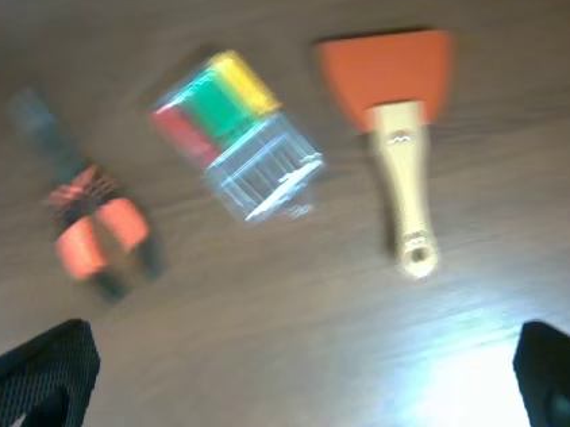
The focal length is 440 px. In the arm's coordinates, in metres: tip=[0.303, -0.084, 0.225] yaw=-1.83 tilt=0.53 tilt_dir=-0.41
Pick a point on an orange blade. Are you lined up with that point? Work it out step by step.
Orange blade: pixel (381, 68)
Spot straight below the gripper: (278, 257)
Offset right in the picture ~ 0.076 m
Offset up in the picture ~ 0.142 m
Picture right, in the arm's axes = (cos(yaw), sin(yaw)) = (cos(-1.83), sin(-1.83)) = (-0.256, -0.967)
Picture up, in the arm's axes = (-sin(yaw), cos(yaw)) = (0.967, -0.256)
Move = offset right * picture right + offset up * picture up = 0.076 * (-0.256, -0.967) + 0.142 * (0.967, -0.256) = (0.118, -0.110) m
Goal = tip + move = (0.303, -0.084) + (0.118, -0.110) = (0.421, -0.194) m
Length of the move = sqrt(0.118**2 + (-0.110)**2) = 0.161 m
Lined up (within 0.02 m)? 0.161 >= 0.02, so no
